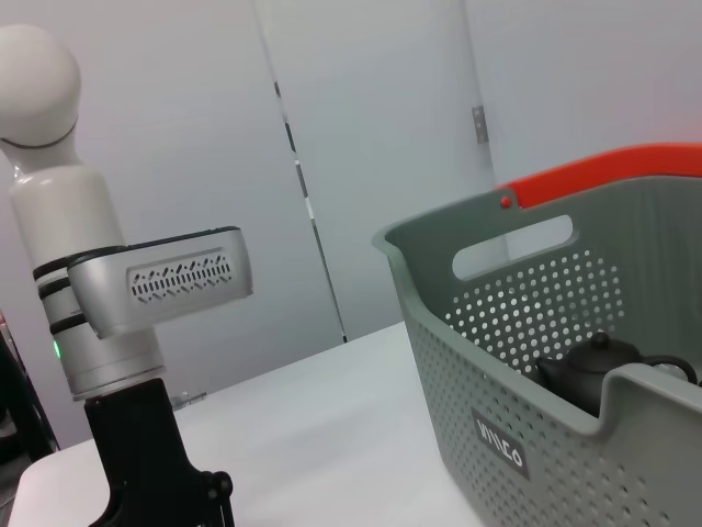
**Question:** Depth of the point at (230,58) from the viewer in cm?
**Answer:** 75.9cm

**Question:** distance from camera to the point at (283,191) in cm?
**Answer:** 81.7cm

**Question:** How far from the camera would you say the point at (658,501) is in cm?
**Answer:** 24.6cm

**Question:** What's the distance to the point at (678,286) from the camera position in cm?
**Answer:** 53.9cm

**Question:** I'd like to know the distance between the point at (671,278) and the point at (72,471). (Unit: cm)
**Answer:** 57.8cm

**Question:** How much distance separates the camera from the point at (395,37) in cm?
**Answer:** 77.7cm

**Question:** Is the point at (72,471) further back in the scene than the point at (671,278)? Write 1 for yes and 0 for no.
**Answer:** 1

